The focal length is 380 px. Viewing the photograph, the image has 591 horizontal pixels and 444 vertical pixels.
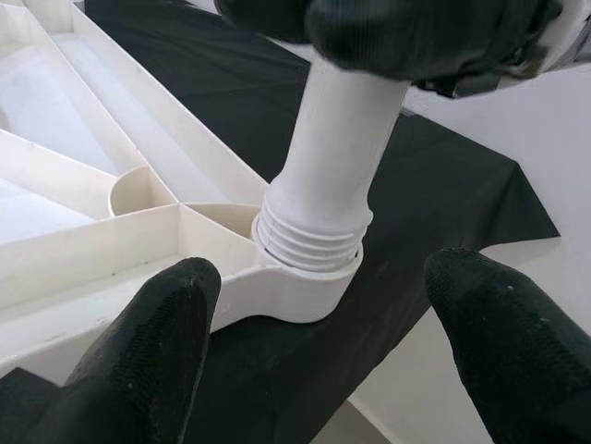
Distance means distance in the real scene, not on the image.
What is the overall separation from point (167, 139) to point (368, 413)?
74.9 cm

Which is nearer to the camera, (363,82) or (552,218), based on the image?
(363,82)

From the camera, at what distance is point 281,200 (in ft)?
0.658

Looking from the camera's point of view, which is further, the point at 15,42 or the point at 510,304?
the point at 15,42

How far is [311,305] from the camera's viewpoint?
0.688 feet

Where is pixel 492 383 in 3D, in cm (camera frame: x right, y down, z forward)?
(3.8, 3.2, 7.4)

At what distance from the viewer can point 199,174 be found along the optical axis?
0.299 metres

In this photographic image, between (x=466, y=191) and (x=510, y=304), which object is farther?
(x=466, y=191)

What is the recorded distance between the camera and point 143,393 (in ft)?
0.199

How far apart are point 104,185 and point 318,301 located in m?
0.140

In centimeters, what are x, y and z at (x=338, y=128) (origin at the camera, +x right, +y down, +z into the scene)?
(1.8, -4.2, 16.8)

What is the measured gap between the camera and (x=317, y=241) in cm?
20.0

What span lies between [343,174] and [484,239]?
0.374 m

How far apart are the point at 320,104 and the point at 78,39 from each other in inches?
17.02

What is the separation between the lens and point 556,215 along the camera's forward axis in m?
0.470

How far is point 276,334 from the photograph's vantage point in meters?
0.202

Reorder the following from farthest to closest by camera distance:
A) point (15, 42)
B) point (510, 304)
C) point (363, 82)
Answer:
1. point (15, 42)
2. point (363, 82)
3. point (510, 304)

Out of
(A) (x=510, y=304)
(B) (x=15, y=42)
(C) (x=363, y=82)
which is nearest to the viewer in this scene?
(A) (x=510, y=304)

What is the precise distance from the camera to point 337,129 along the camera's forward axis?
0.169m

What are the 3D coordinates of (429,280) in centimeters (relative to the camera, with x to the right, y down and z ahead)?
(3.4, 1.5, 9.8)

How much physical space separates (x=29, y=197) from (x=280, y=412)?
201 millimetres

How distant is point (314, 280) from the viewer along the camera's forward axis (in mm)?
200

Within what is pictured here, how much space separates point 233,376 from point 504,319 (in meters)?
0.138
